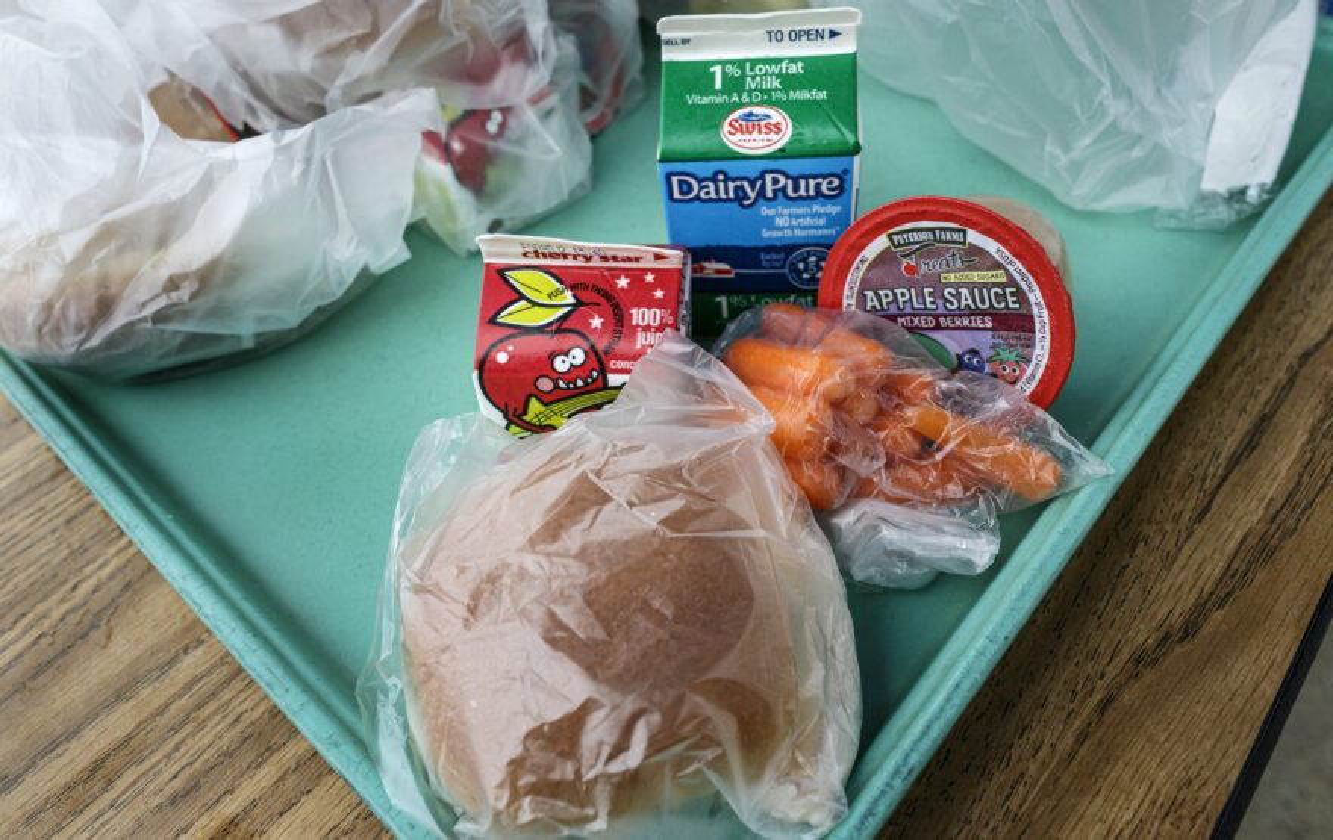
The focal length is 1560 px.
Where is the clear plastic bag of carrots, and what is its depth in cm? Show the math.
Pixel: (897, 442)
Endpoints: (724, 333), (1015, 509)
Size in the image = sqrt((1015 - 724)^2 + (509 - 333)^2) = 340 px
Physical size ≈ 10.9 cm
Distance = focal length * physical size / size in the image = 1560 * 10.9 / 340 = 50.0 cm
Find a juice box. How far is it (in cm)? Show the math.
Pixel: (568, 324)
Endpoints: (476, 386), (680, 248)
Size in the image = sqrt((680 - 476)^2 + (386 - 248)^2) = 246 px
Physical size ≈ 8.2 cm
Distance = focal length * physical size / size in the image = 1560 * 8.2 / 246 = 52.0 cm
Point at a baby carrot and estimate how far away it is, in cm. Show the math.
Pixel: (989, 451)
Endpoints: (905, 409), (1058, 488)
Size in the image = sqrt((1058 - 905)^2 + (488 - 409)^2) = 172 px
Physical size ≈ 5.5 cm
Distance = focal length * physical size / size in the image = 1560 * 5.5 / 172 = 49.9 cm
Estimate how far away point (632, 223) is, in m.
0.617
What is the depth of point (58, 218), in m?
0.531
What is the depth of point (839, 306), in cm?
52.4
